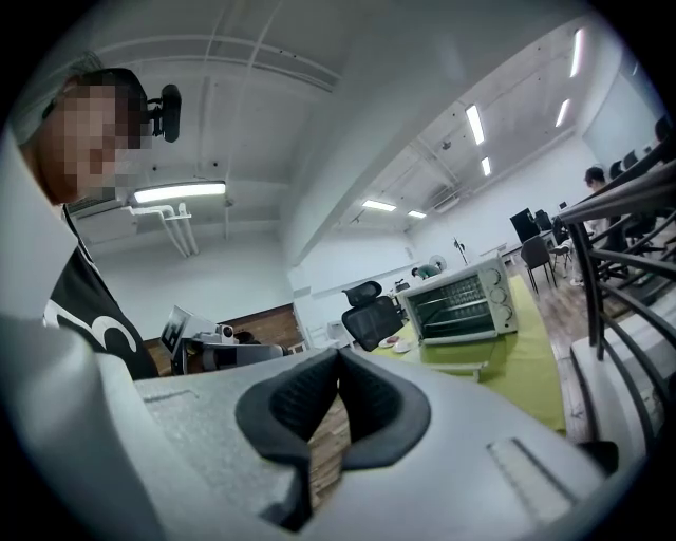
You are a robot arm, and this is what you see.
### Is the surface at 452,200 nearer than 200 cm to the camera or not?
nope

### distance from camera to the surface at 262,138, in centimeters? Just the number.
170.7

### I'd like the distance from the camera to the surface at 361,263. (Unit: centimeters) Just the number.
441.0

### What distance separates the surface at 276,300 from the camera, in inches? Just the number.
117.4

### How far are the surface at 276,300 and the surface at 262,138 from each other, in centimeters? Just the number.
274.6

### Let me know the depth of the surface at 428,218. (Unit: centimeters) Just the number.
567.9

